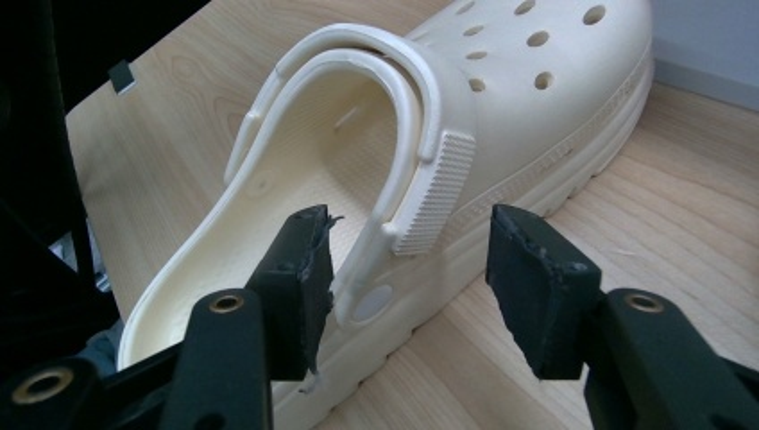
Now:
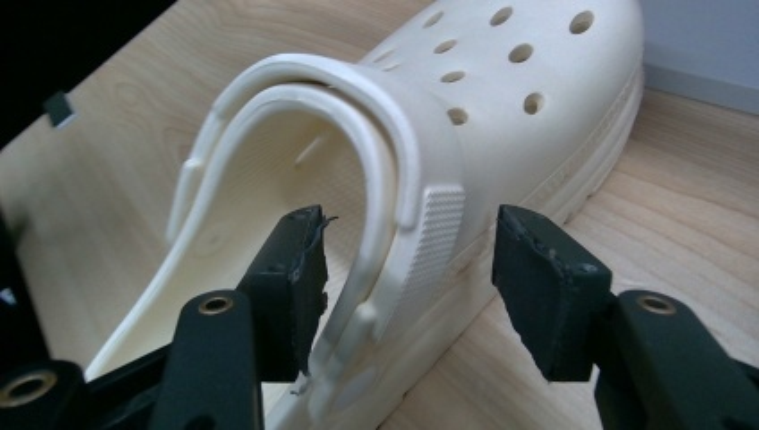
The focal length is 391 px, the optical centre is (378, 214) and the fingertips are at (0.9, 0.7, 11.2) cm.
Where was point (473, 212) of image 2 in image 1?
[482, 167]
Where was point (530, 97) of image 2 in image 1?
[541, 75]
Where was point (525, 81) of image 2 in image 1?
[538, 62]
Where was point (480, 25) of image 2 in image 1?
[506, 14]
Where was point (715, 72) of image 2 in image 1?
[722, 70]
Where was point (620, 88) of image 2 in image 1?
[625, 75]
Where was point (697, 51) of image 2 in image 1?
[708, 50]
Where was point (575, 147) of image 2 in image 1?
[580, 125]
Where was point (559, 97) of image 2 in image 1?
[567, 78]
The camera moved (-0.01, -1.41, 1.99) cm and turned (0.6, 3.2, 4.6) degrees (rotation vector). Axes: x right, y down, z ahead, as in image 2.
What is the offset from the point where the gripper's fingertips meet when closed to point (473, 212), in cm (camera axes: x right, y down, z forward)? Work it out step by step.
Match in image 1: (482, 167)
Lens distortion: small
Without the rotation = (482, 167) rotated by (-0.6, -3.2, -4.6) degrees = (455, 165)
Shift in y = 165 - 212 = -47 px
Pixels from centre = 165 - 214 = -49 px
Depth = (focal length * move down - pixels from centre * move ahead) / shift = (391 * (-1.41) - (-49) * 1.99) / (-47) = (-551.31 - (-97.51)) / (-47) = -453.8 / (-47) = 9.7 cm
Right of the camera = (x - centre x) * depth / focal length = (473 - 378) * 9.7 / 391 = 2.4 cm
Down from the camera = (y - centre y) * depth / focal length = (212 - 214) * 9.7 / 391 = 0.0 cm
From the fingertips = (right, down, depth) - fingertips = (2.4, 0.0, 9.7) - (0.9, 0.7, 11.2) = (1.5, -0.7, -1.5) cm
Would the fingertips close on that exact spot? maybe
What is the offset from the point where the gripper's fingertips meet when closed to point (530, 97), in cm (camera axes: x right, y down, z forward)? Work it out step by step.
Match in image 1: (541, 75)
Lens distortion: small
Without the rotation = (541, 75) rotated by (-0.6, -3.2, -4.6) degrees = (504, 71)
Shift in x = 504 - 530 = -26 px
Pixels from centre = 504 - 378 = 126 px
Depth = (focal length * move right - pixels from centre * move ahead) / shift = (391 * (-0.01) - 126 * 1.99) / (-26) = (-3.91 - 250.74) / (-26) = -254.65 / (-26) = 9.8 cm
Right of the camera = (x - centre x) * depth / focal length = (530 - 378) * 9.8 / 391 = 3.8 cm
Down from the camera = (y - centre y) * depth / focal length = (97 - 214) * 9.8 / 391 = -2.9 cm
From the fingertips = (right, down, depth) - fingertips = (3.8, -2.9, 9.8) - (0.9, 0.7, 11.2) = (2.9, -3.6, -1.4) cm
Would the fingertips close on that exact spot? no
